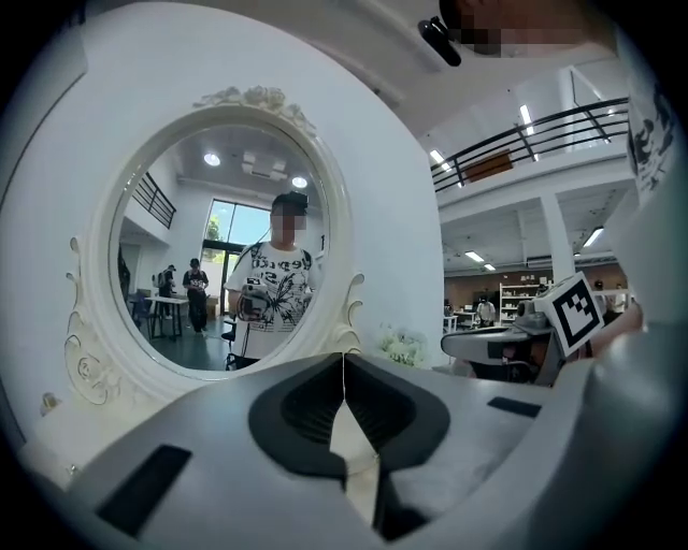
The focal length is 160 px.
**Question:** Find the real distance, not the image one, between the spot at pixel (375, 326) and the spot at pixel (454, 158). Answer in a sentence.
**Answer:** The vector from the spot at pixel (375, 326) to the spot at pixel (454, 158) has a length of 3.627 metres.

**Question:** Find the real distance, not the image one, between the spot at pixel (388, 240) and the spot at pixel (337, 295). Answer in a sentence.
**Answer:** The vector from the spot at pixel (388, 240) to the spot at pixel (337, 295) has a length of 0.271 metres.

**Question:** Find the real distance, not the image one, between the spot at pixel (262, 173) and the spot at pixel (434, 171). Answer in a sentence.
**Answer:** The vector from the spot at pixel (262, 173) to the spot at pixel (434, 171) has a length of 3.799 metres.

**Question:** How far does the camera sit from the spot at pixel (434, 171)? Answer in a sentence.
**Answer:** The distance between the lens and the spot at pixel (434, 171) is 2.817 metres.

